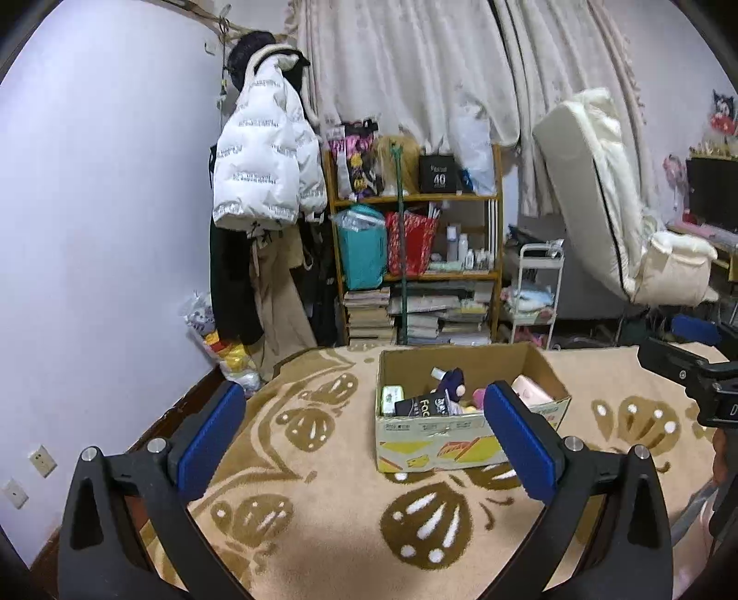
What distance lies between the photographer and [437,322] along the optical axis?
1.233m

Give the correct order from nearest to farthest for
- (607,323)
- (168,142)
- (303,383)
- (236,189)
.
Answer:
(303,383), (236,189), (168,142), (607,323)

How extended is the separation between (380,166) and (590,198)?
83.7 cm

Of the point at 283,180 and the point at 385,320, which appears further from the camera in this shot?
the point at 385,320

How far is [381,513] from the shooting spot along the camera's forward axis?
0.892ft

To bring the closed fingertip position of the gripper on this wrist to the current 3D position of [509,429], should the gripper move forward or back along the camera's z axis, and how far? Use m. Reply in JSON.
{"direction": "back", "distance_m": 0.049}

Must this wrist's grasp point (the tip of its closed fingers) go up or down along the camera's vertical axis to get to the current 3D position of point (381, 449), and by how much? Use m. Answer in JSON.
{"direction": "down", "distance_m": 0.141}

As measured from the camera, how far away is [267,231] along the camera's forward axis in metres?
1.027

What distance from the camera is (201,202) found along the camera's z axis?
3.566 ft

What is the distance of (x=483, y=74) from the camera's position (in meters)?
0.929

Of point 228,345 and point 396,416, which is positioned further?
point 228,345

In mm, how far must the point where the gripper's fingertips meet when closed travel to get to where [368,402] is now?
377

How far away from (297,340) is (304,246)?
0.411m

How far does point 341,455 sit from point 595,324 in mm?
1660

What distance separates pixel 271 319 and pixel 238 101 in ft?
2.936

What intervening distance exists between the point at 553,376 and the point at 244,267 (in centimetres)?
101.0

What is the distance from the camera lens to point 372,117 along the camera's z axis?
1.115 metres

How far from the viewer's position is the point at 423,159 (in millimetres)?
1017

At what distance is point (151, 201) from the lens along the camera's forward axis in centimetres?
83.6

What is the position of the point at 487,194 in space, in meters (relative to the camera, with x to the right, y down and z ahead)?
(0.487, -0.427, 1.004)

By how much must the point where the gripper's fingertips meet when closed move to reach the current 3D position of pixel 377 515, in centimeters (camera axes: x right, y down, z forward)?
(1.5, 22.1, 13.8)

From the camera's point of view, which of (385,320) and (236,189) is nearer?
(236,189)

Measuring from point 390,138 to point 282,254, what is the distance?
2.155 feet

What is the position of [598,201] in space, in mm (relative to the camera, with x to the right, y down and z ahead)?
(762, -326, 654)

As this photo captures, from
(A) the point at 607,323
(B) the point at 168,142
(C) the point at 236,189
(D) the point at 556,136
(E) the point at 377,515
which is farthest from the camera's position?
(A) the point at 607,323

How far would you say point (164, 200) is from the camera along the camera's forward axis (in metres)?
0.898

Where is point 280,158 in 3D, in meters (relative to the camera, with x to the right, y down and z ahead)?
(-0.265, -0.451, 0.789)
